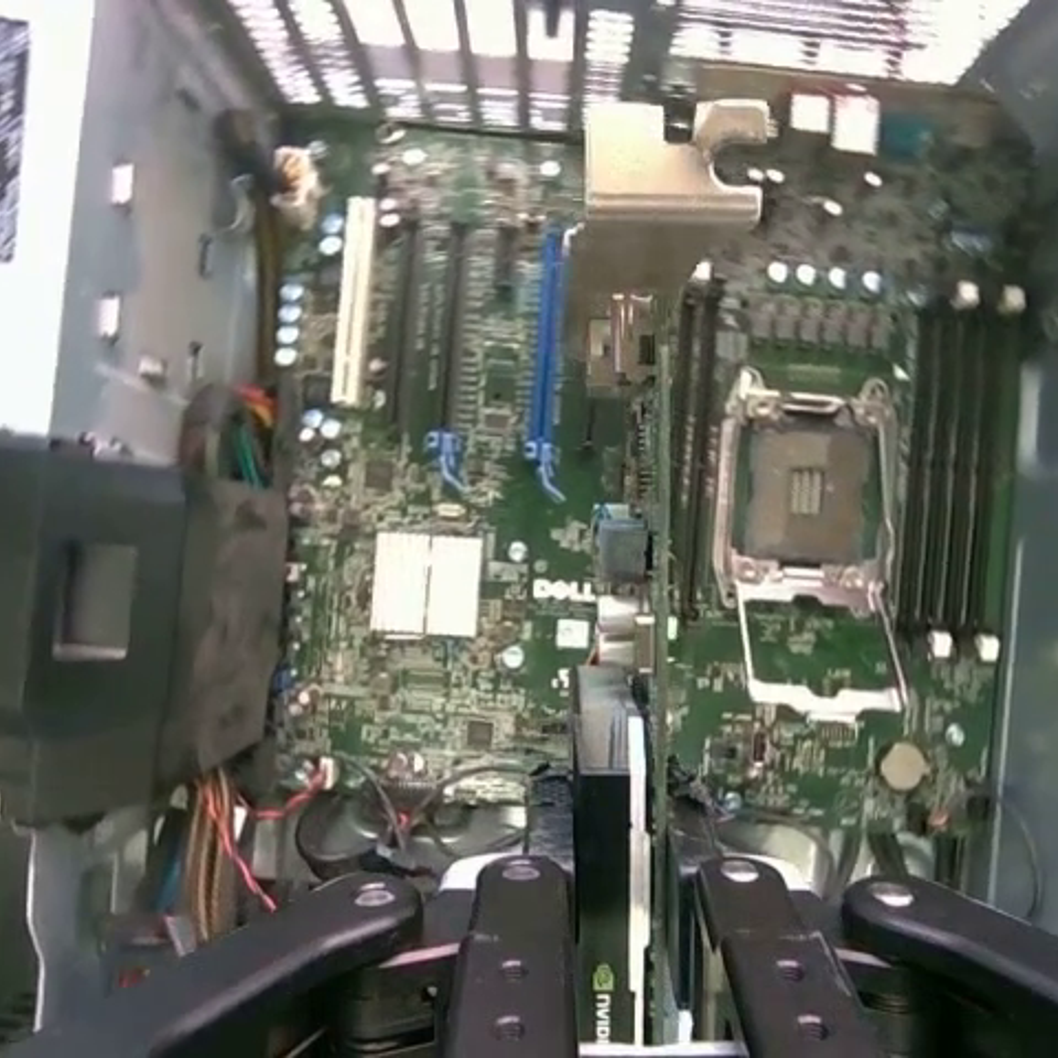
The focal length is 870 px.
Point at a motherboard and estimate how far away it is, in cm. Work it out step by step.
Position in the image: (481, 534)
Endpoints: (299, 412), (1011, 468)
Apparent size = sqrt((1011 - 299)^2 + (468 - 412)^2) = 714 px
Real size ≈ 30.6 cm
Distance = focal length * real size / apparent size = 870 * 30.6 / 714 = 37.3 cm
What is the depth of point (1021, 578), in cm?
36.7
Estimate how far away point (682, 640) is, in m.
0.370
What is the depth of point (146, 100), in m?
0.258
